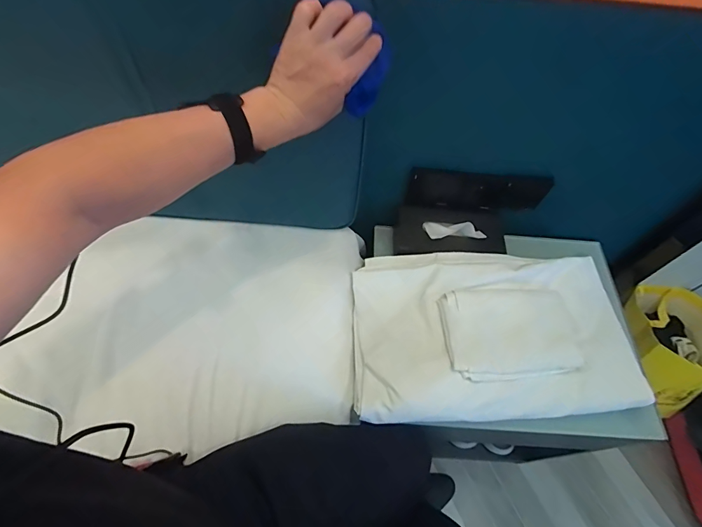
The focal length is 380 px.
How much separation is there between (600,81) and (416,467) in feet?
2.113

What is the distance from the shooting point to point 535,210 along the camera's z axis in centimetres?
75.7

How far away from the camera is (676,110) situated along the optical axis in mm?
555

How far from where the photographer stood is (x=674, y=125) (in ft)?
1.881

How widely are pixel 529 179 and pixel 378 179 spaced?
0.276m

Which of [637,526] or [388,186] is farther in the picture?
[637,526]

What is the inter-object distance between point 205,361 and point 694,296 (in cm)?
120.8

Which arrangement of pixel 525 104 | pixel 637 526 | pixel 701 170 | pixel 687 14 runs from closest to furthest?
pixel 687 14 → pixel 525 104 → pixel 701 170 → pixel 637 526

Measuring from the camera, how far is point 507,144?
63.7 centimetres

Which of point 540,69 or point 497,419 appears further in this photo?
point 497,419

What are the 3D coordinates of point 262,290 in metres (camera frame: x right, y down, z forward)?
(-0.153, 0.047, 0.668)

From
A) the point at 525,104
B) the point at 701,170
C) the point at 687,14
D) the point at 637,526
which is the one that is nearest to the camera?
the point at 687,14

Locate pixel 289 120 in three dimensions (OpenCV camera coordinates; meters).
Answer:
(-0.067, -0.154, 0.415)

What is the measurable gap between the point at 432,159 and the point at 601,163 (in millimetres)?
283

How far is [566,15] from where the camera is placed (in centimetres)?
47.6

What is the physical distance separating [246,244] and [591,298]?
628 millimetres

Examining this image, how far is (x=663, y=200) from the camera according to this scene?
0.706 meters

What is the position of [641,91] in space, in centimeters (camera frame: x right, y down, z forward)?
(41.2, -24.2, 54.5)

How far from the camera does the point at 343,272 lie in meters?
0.709

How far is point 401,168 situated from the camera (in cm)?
67.3

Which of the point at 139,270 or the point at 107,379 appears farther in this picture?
the point at 139,270

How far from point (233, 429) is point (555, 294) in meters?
0.580

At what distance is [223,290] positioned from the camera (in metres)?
0.662
